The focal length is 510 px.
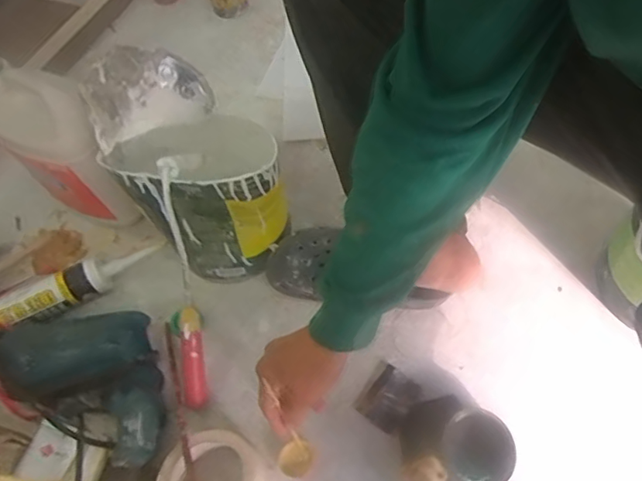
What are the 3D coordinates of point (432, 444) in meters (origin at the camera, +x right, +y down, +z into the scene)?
(0.135, 0.240, 0.602)

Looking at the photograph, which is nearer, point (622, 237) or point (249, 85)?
point (622, 237)

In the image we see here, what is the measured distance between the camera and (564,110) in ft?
1.327

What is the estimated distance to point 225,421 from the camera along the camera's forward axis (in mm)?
655

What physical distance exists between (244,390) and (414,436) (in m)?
0.220

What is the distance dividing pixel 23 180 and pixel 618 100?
866mm

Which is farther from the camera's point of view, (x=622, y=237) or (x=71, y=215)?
(x=71, y=215)

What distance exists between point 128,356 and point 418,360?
0.353 m

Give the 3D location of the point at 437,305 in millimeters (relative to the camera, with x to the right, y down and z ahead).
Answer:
(161, 87, 681)

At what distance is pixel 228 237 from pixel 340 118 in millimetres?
228

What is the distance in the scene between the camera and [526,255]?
70.9 cm

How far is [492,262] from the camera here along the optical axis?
2.333 feet

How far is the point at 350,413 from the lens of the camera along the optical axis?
0.642m

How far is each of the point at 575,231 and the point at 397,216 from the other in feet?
1.422

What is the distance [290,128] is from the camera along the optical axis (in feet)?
2.859

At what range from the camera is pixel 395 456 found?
61.3 centimetres

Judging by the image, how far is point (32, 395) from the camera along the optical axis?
2.096 ft

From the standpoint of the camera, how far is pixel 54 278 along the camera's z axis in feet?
2.396

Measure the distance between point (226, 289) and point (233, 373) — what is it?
0.125 m

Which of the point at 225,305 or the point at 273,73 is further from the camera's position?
the point at 273,73

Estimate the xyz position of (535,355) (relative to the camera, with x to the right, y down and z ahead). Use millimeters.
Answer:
(286, 152, 645)

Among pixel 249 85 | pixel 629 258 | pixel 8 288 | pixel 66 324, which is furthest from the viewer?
pixel 249 85

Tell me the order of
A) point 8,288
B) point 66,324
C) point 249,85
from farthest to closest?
1. point 249,85
2. point 8,288
3. point 66,324
